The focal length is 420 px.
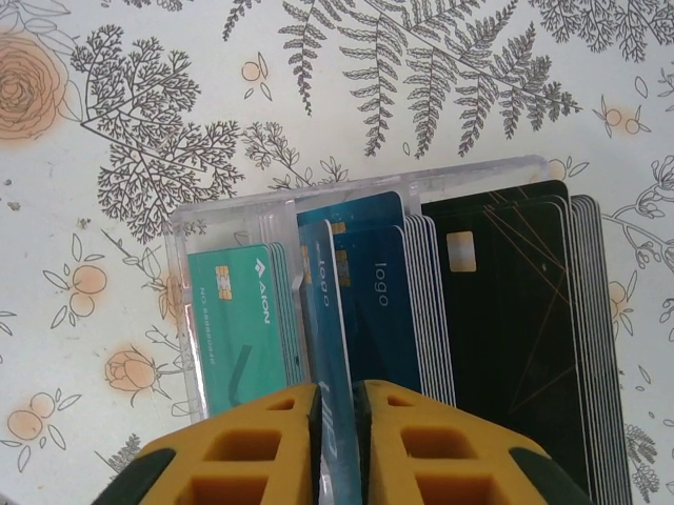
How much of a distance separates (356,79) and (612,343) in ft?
0.415

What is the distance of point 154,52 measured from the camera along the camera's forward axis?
15.9cm

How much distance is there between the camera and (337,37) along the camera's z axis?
6.43 inches

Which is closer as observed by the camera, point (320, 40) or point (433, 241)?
point (433, 241)

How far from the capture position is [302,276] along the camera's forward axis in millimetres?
116

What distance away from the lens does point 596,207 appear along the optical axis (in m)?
0.094

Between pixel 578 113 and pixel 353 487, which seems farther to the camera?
pixel 578 113

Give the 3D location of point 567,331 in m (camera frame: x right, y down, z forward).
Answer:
(0.053, 0.019, 0.095)

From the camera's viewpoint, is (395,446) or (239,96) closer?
(395,446)

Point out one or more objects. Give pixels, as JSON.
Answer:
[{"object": "clear card rack", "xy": [226, 216]}]

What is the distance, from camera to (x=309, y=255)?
0.111m

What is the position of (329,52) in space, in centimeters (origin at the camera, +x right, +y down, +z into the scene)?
(-0.4, -7.9, 16.3)

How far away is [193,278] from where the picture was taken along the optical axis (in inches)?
5.76

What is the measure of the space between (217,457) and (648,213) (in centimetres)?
19.1

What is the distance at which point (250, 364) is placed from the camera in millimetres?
127

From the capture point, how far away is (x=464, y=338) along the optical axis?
0.374 feet

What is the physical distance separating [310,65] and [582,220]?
0.383ft

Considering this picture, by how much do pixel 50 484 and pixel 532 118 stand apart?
0.241 metres
